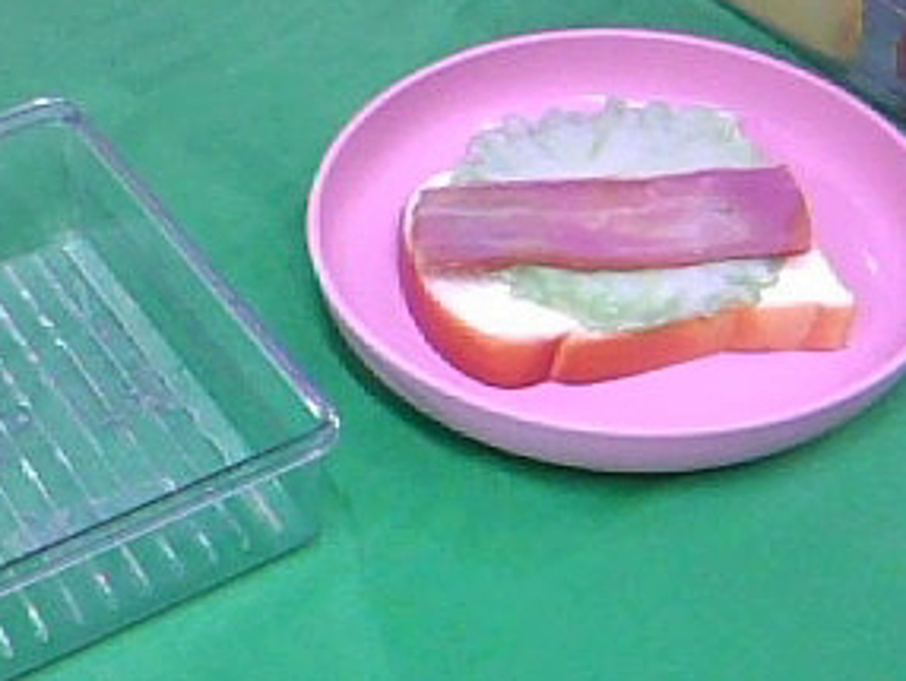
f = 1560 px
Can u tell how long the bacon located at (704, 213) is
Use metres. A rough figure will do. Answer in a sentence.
The span of the bacon located at (704, 213) along its longest direction is 0.13 metres.
